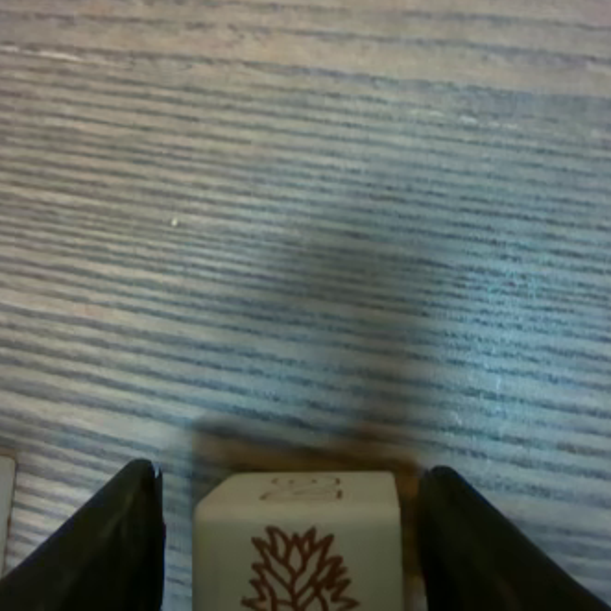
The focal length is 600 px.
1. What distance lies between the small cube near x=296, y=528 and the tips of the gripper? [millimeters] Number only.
11
